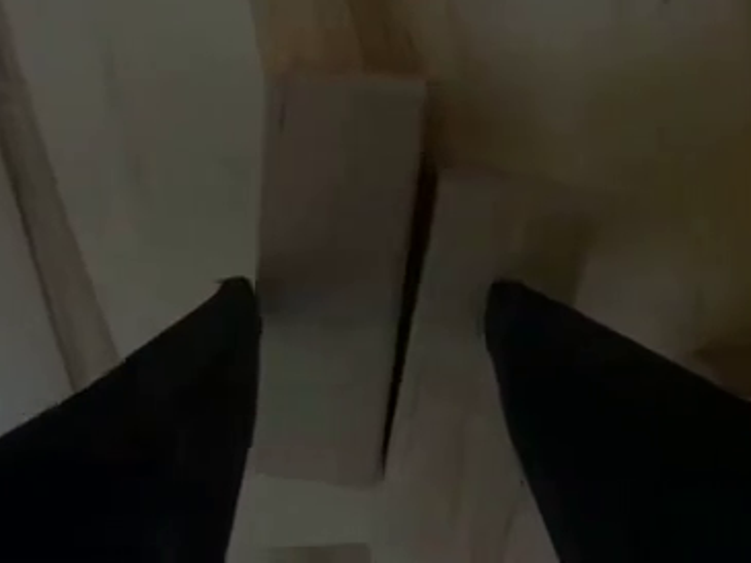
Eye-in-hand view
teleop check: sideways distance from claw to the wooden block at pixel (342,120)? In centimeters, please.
0.8 cm to the left
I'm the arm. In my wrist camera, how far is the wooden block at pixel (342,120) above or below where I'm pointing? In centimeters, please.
3.2 cm up
